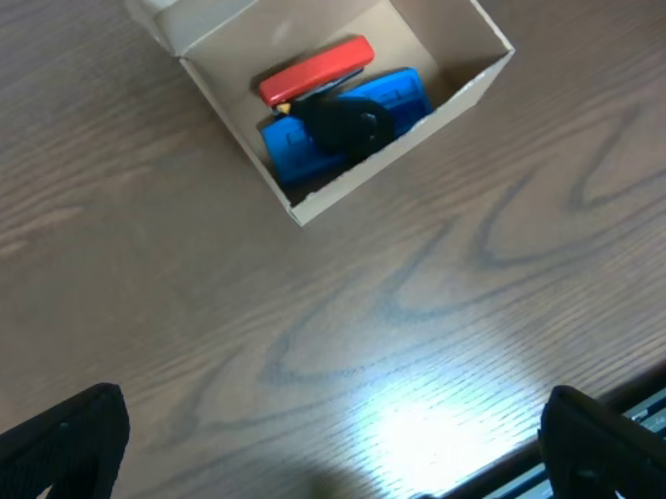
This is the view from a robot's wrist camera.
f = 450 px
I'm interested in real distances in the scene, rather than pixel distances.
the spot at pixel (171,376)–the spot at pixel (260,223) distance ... 6.1 inches.
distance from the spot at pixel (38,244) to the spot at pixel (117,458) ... 15.3 inches.
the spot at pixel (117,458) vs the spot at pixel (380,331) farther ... The spot at pixel (380,331).
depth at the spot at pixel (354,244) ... 15.7 inches.
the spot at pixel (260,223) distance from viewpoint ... 15.9 inches.
